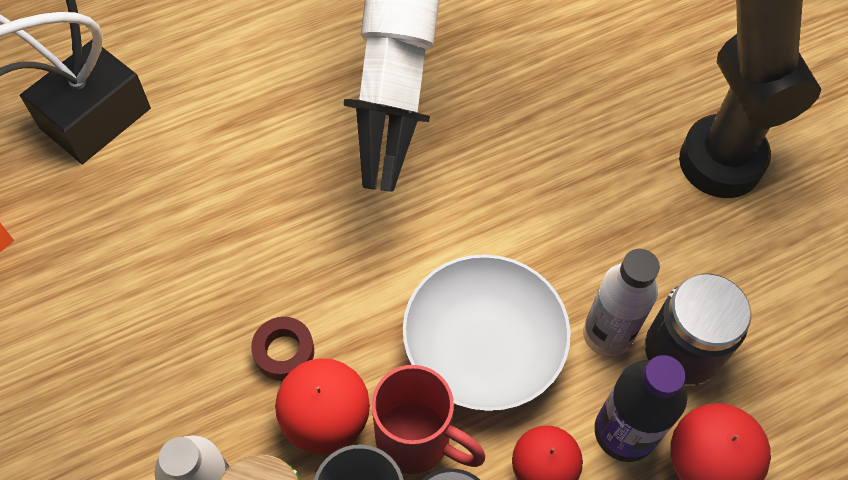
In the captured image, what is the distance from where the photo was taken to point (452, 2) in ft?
3.596

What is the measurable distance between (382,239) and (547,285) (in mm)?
176

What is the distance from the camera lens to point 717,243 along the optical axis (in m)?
0.954

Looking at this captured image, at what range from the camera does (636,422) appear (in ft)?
2.487

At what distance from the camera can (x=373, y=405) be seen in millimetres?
771

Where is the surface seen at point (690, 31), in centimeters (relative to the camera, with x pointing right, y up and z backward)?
(30.3, 23.7, -108.1)

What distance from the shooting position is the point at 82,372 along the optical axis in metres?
0.881

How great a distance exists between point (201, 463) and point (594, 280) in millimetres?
415

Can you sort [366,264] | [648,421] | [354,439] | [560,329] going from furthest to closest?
1. [366,264]
2. [560,329]
3. [354,439]
4. [648,421]

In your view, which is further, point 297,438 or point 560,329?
point 560,329

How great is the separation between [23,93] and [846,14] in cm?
90.8

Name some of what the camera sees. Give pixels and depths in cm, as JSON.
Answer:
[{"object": "mug", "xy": [418, 416], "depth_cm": 86.2}]

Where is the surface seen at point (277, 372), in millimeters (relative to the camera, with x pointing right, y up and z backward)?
(-133, -120, -864)

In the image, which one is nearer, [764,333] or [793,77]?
[793,77]

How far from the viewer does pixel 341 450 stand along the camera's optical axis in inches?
30.06

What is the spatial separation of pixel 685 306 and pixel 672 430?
12.8 centimetres

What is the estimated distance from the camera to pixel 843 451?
2.809 ft

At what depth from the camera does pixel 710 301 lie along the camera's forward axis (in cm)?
81.3
